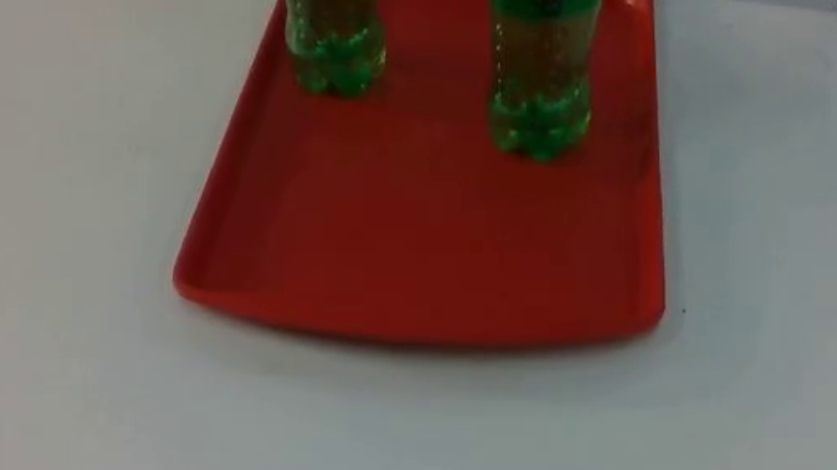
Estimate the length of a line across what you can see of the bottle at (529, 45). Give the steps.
Real size ≈ 5.4 cm
Opposite edges: (494, 45), (591, 46)
Size in pixels = √((591 − 494)² + (46 − 45)²) = 97 px
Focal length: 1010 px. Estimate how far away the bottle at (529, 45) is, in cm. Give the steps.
Depth = focal length × real size / size in pixels = 1010 × 5.4 / 97 = 56.2 cm
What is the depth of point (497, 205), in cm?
58.4
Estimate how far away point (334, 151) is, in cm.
61.8
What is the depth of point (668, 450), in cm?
47.1
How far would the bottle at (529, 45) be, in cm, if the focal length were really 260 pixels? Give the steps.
Depth = focal length × real size / size in pixels = 260 × 5.4 / 97 = 14.5 cm
